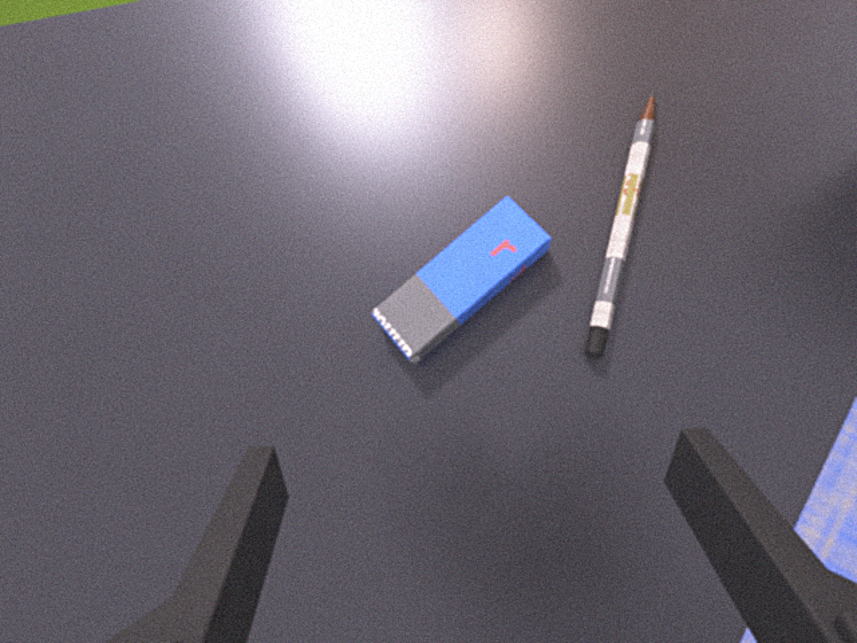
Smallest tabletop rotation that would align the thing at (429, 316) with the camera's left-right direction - 40°
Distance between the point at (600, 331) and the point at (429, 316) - 7.2 cm
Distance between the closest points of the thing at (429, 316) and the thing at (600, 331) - 2.5 cm
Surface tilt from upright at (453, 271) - 90°
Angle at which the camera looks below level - 75°
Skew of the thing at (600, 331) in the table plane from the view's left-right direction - 74°
